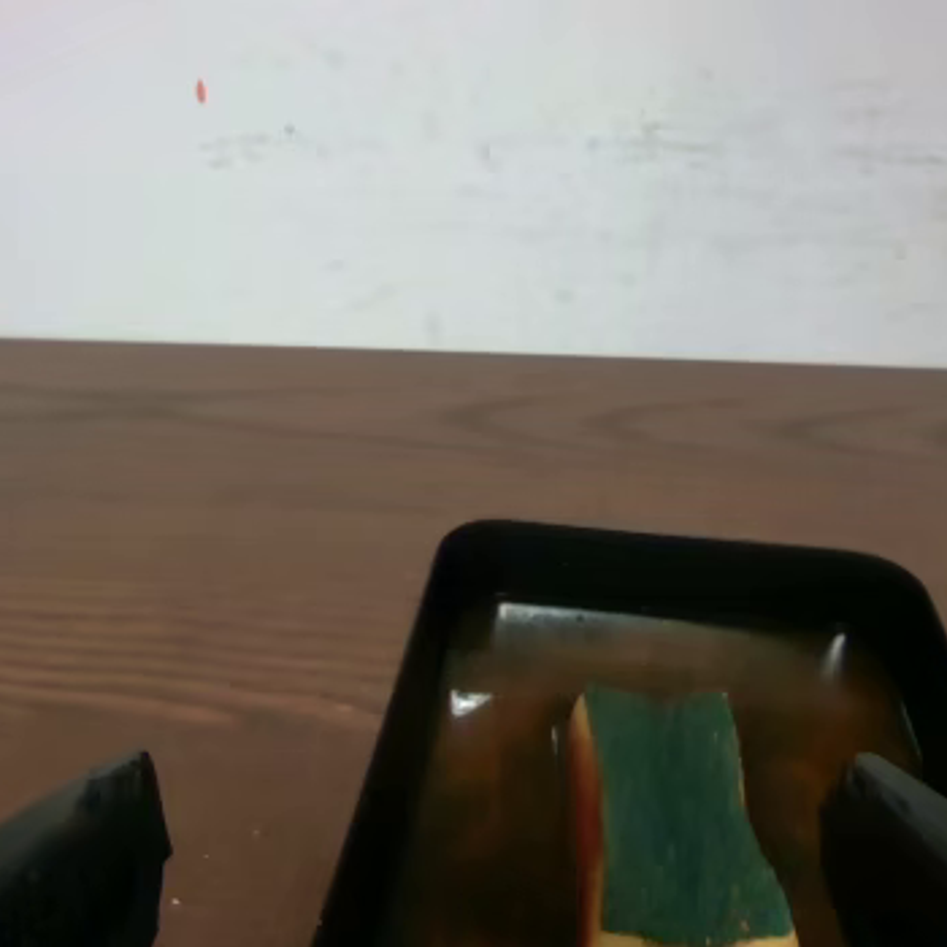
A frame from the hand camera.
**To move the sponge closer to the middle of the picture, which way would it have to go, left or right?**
Left.

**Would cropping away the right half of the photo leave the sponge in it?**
No.

